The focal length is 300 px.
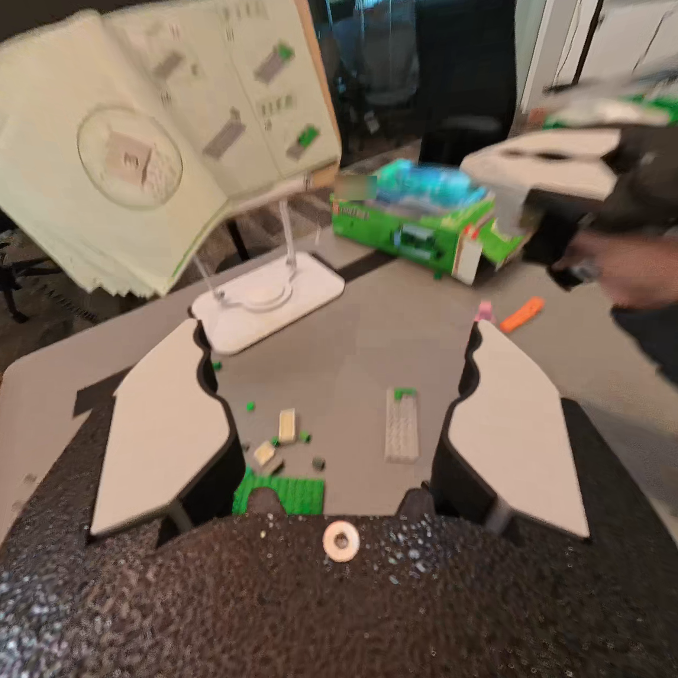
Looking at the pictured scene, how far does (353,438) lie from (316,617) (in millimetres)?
281

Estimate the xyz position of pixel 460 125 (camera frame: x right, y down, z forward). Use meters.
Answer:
(0.376, -0.660, 0.916)

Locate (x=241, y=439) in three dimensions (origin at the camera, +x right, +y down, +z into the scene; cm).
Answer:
(-10.7, 11.0, 33.1)

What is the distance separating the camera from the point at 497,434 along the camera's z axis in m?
0.073

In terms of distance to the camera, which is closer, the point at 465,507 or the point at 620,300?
the point at 465,507

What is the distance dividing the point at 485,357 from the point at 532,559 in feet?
0.190

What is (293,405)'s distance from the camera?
35.1cm

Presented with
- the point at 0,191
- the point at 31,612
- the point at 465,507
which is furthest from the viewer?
the point at 0,191

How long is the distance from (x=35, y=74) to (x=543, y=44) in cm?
461.4

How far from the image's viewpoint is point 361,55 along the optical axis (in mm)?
2928

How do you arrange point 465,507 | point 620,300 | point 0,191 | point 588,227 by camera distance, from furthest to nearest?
point 0,191 > point 620,300 > point 588,227 > point 465,507

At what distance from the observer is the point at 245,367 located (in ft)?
1.318

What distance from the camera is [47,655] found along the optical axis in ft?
0.137

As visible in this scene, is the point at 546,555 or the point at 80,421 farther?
the point at 80,421

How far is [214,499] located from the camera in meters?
0.069

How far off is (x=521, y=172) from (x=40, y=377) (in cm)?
62.8

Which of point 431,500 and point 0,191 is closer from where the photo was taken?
point 431,500

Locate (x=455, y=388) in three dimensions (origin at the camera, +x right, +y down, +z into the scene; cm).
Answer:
(13.2, 5.7, 34.0)

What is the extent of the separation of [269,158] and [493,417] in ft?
1.291

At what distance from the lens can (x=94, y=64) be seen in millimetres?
248

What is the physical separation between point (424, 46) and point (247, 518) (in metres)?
1.458

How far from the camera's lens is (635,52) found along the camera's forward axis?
278.1 centimetres

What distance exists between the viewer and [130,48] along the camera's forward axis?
275 mm
